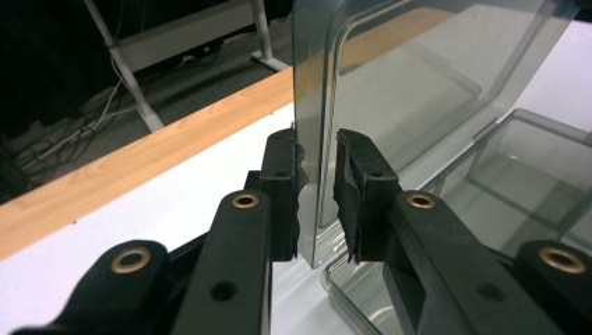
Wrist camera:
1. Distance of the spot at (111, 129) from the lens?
1.49m.
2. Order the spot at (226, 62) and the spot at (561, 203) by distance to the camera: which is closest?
The spot at (561, 203).
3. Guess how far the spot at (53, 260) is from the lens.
0.22m.
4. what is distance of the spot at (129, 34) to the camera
1.46m.
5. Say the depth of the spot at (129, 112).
1.58m.
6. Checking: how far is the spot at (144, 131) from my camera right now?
1.44m.
